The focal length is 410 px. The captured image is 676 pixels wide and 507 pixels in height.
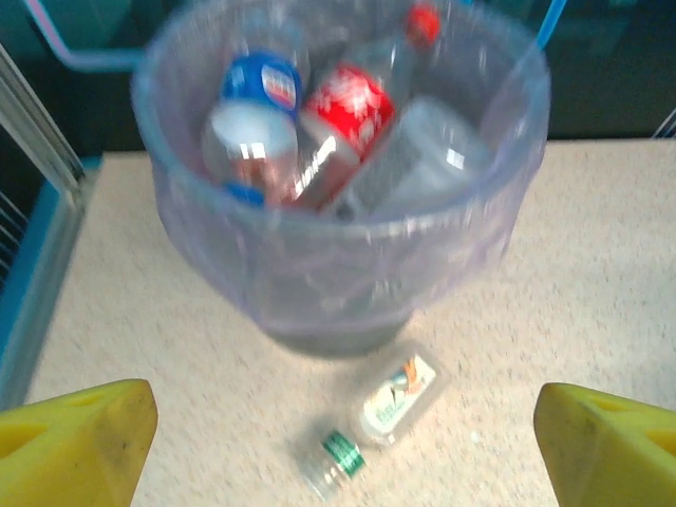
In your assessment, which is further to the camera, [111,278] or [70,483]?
[111,278]

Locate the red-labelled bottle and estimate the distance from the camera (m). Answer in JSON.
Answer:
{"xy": [343, 111], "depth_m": 0.292}

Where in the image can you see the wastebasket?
(507,127)

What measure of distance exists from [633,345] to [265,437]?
0.425 metres

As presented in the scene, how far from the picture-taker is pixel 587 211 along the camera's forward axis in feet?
1.894

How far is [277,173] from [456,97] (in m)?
0.170

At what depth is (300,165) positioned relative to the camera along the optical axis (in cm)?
29.3

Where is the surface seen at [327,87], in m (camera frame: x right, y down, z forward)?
(-0.007, -0.122, 0.301)

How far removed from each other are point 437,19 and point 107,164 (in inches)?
19.73

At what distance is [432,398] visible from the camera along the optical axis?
38.8cm

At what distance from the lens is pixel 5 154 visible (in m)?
0.505

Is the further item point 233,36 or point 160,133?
point 233,36

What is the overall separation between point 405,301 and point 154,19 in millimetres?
439

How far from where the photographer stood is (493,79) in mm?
299

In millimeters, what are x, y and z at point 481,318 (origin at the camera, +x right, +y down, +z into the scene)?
(169, 77, 483)

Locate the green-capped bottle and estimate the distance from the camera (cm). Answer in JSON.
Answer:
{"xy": [382, 417], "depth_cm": 36.5}

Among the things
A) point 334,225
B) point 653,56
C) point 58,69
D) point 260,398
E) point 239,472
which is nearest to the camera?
point 334,225

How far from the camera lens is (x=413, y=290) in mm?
233

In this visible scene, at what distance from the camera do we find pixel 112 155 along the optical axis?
60.6cm

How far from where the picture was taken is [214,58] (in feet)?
1.069
